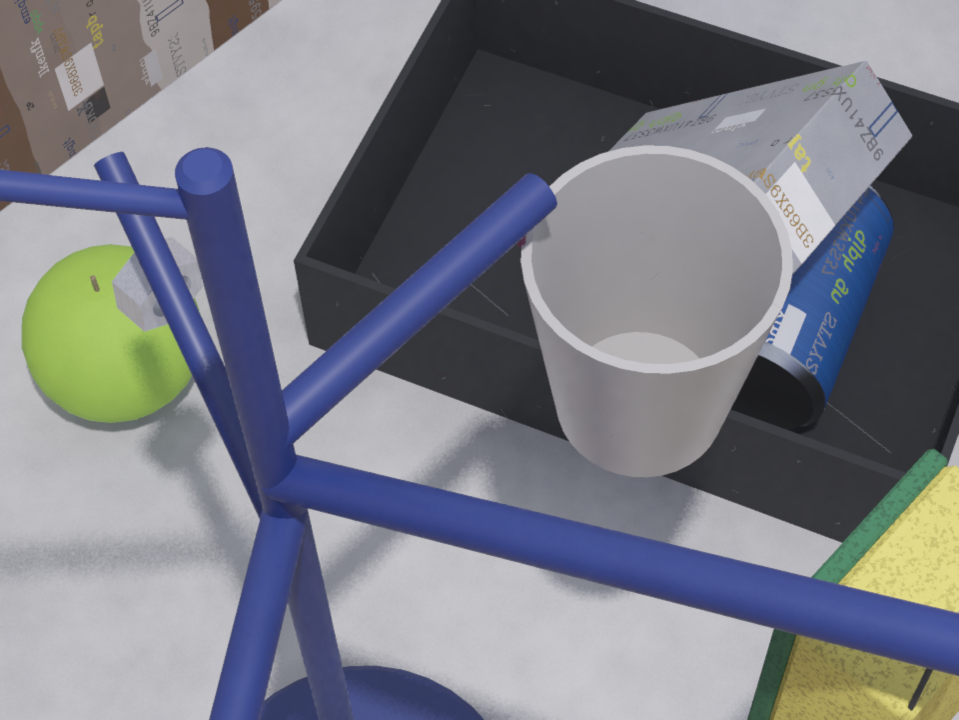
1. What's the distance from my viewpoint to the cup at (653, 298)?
63.4cm
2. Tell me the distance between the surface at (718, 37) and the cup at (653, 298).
34.1cm
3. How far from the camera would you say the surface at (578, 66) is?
100.6cm
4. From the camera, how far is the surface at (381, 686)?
84.1cm
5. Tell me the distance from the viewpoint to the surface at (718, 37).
94.2cm
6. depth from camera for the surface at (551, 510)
89.7cm
